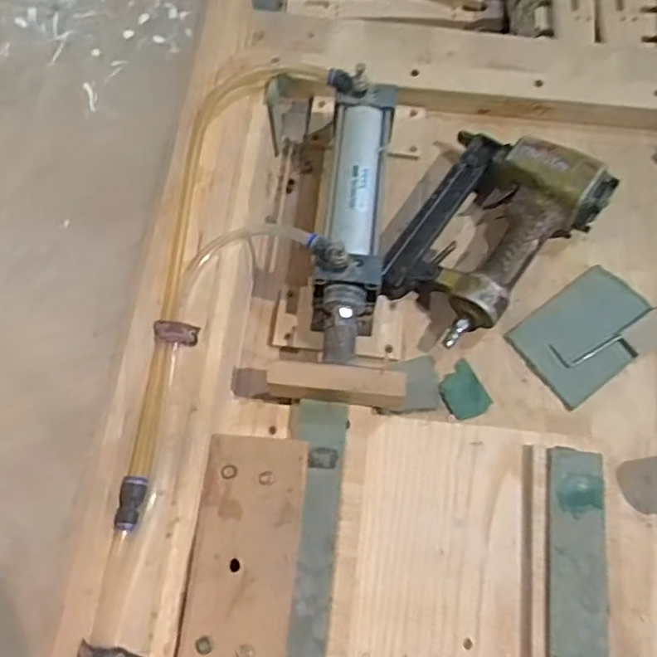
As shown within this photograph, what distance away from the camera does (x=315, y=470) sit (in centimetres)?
53.8

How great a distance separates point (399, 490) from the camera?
546mm

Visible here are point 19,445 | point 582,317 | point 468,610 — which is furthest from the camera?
point 582,317

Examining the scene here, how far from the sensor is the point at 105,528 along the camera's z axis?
44.8 centimetres

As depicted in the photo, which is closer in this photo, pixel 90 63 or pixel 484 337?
pixel 90 63

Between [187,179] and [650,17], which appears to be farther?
[650,17]

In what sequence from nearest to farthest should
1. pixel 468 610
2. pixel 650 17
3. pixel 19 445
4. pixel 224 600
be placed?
pixel 19 445
pixel 224 600
pixel 468 610
pixel 650 17

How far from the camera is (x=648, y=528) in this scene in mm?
546

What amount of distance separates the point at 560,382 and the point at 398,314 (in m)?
0.165

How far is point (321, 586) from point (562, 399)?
278 millimetres

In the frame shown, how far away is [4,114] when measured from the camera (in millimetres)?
511

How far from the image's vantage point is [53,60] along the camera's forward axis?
52.9 cm

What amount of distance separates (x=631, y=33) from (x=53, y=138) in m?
1.048

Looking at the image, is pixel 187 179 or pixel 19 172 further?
pixel 187 179

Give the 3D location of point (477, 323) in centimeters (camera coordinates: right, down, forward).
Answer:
(13.8, -0.4, 58.2)

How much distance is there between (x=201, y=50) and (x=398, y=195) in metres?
0.239

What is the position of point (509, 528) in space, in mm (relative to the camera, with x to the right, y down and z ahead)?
(155, 170, 534)

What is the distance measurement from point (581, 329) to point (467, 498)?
0.196 metres

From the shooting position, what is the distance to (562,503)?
20.87 inches

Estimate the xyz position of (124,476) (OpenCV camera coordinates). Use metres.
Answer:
(-0.152, 0.110, 0.466)

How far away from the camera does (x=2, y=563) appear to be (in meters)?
0.391

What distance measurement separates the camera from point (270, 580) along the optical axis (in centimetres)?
47.2

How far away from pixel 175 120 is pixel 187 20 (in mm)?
101
